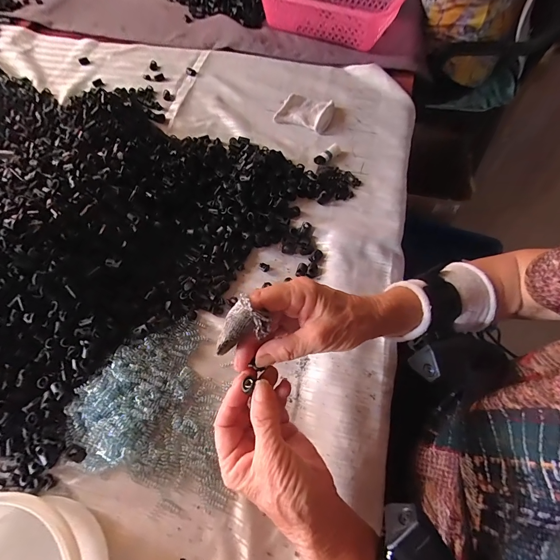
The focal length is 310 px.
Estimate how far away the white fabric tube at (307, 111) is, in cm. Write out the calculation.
Endpoints: (280, 104), (332, 118)
Physical size: about 9.5 cm
Size in pixels = sqrt((332 - 280)^2 + (118 - 104)^2) = 54 px
Depth = focal length * physical size / size in pixels = 310 * 9.5 / 54 = 54.5 cm
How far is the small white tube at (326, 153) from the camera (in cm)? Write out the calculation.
Endpoints: (315, 164), (339, 146)
Physical size: about 4.8 cm
Size in pixels = sqrt((339 - 315)^2 + (164 - 146)^2) = 30 px
Depth = focal length * physical size / size in pixels = 310 * 4.8 / 30 = 49.6 cm
